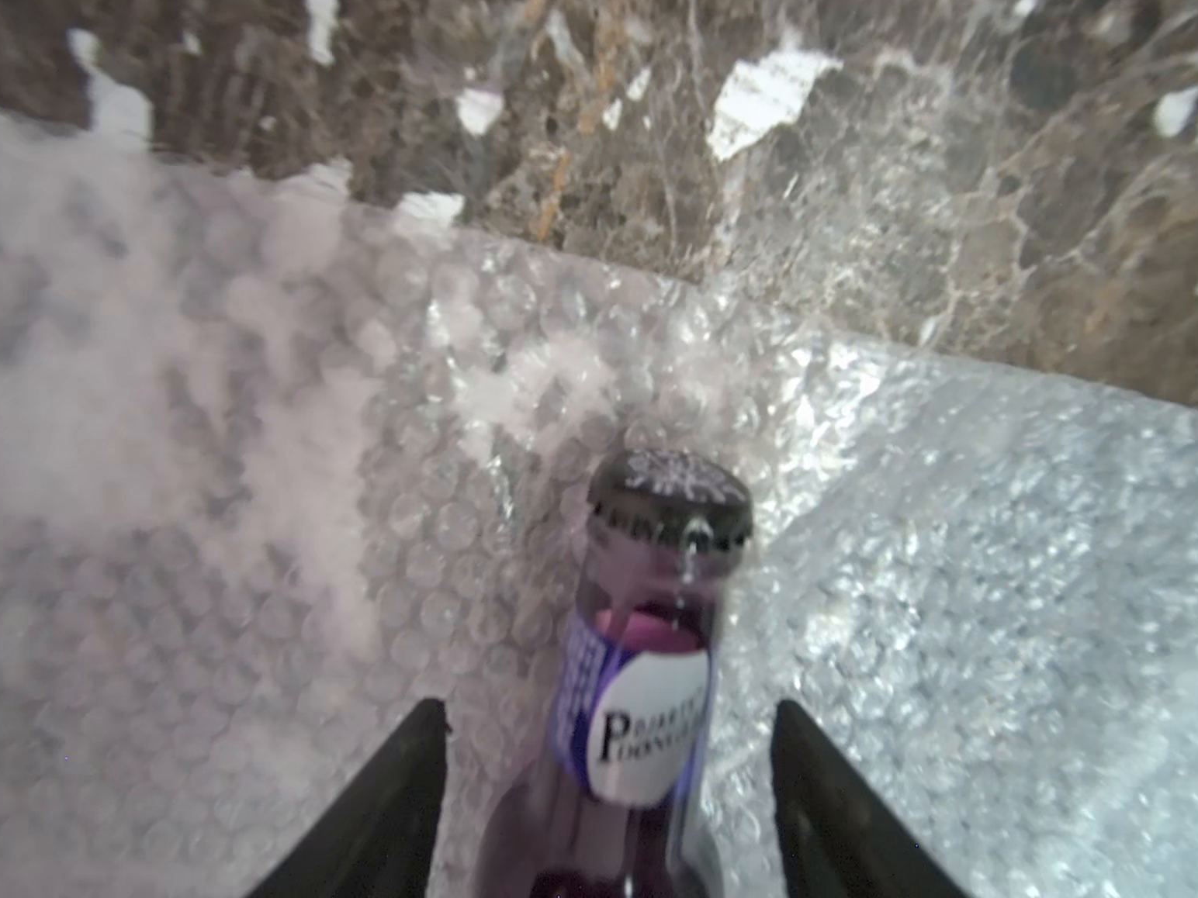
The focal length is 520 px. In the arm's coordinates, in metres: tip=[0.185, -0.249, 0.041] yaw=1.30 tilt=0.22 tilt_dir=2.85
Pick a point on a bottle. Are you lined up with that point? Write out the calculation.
Bottle: pixel (595, 825)
Spot straight below the gripper: (607, 726)
Offset right in the picture ≈ -0.002 m
Offset up in the picture ≈ -0.009 m
Picture right, in the arm's axes = (cos(yaw), sin(yaw)) = (cos(1.30), sin(1.30)) = (0.267, 0.964)
Picture up, in the arm's axes = (-sin(yaw), cos(yaw)) = (-0.964, 0.267)
Move = offset right × picture right + offset up × picture up = -0.002 × (0.267, 0.964) + (-0.009) × (-0.964, 0.267) = (0.008, -0.004) m
Target = tip + move = (0.185, -0.249) + (0.008, -0.004) = (0.193, -0.253) m
Distance to move = √(0.008² + (-0.004)²) = 0.009 m
Lined up (within 0.02 m)? 0.009 < 0.02, so yes
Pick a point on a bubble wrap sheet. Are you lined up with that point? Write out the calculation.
Bubble wrap sheet: pixel (254, 415)
Spot straight below the gripper: (607, 726)
Offset right in the picture ≈ -0.075 m
Offset up in the picture ≈ 0.048 m
Picture right, in the arm's axes = (cos(yaw), sin(yaw)) = (cos(1.30), sin(1.30)) = (0.267, 0.964)
Picture up, in the arm's axes = (-sin(yaw), cos(yaw)) = (-0.964, 0.267)
Move = offset right × picture right + offset up × picture up = -0.075 × (0.267, 0.964) + 0.048 × (-0.964, 0.267) = (-0.066, -0.059) m
Target = tip + move = (0.185, -0.249) + (-0.066, -0.059) = (0.119, -0.308) m
Distance to move = √((-0.066)² + (-0.059)²) = 0.089 m
Lined up (within 0.02 m)? 0.089 ≥ 0.02, so no
